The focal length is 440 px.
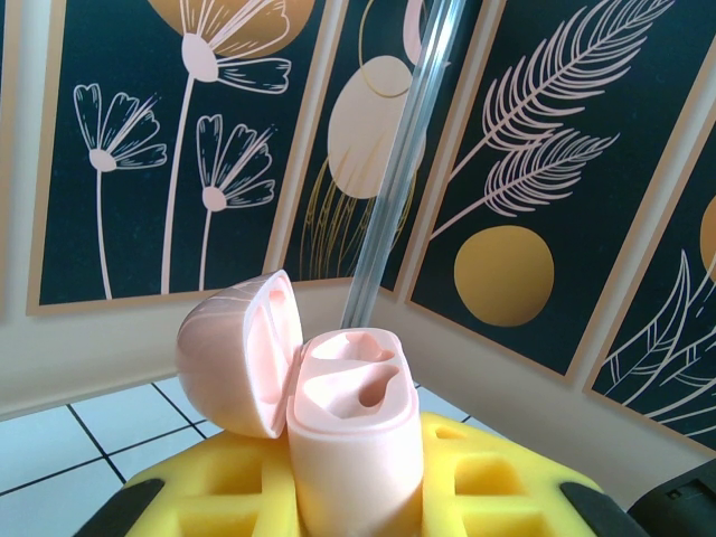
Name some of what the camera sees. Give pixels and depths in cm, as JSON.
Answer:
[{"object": "pink charging case", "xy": [352, 459], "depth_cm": 6.0}]

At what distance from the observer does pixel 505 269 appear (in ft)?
2.519

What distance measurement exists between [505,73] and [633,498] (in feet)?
2.314

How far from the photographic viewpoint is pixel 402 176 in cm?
86.3

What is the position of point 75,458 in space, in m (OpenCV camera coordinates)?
(-0.279, 0.187, 0.437)

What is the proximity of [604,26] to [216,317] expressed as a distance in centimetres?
80.1

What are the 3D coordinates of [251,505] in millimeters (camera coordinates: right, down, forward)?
(-14, 32, 60)

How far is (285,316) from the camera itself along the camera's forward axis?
95mm

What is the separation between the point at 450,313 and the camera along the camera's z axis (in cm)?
83.4

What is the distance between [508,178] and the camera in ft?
2.485

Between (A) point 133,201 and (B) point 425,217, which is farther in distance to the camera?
(B) point 425,217

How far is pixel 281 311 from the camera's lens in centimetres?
9.3

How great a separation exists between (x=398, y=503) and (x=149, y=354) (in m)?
0.617

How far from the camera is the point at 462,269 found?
81.5 centimetres

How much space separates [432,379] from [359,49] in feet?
1.966

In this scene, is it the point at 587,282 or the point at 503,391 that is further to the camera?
the point at 503,391

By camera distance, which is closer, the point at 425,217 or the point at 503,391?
the point at 503,391

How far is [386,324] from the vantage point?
0.920 metres
